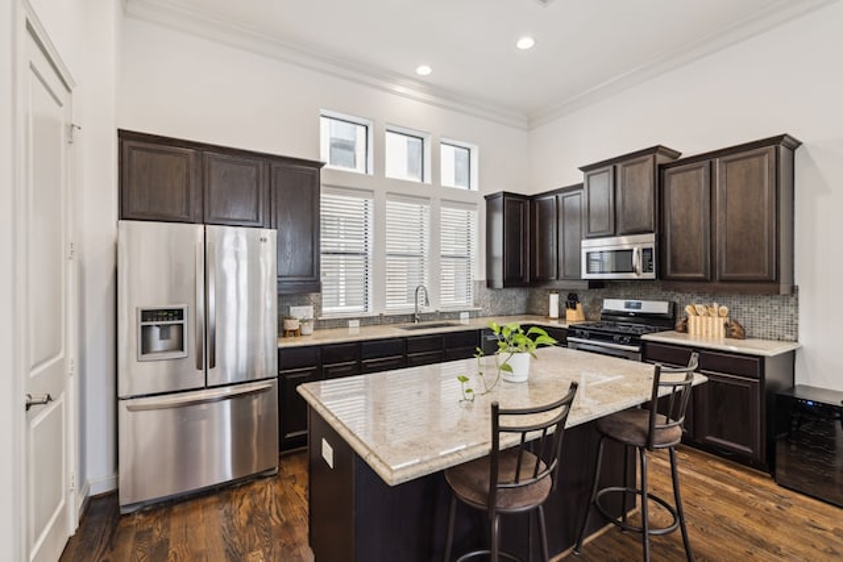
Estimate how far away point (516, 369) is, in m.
2.164
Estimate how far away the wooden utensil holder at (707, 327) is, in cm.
368.2
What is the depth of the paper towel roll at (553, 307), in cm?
528.1
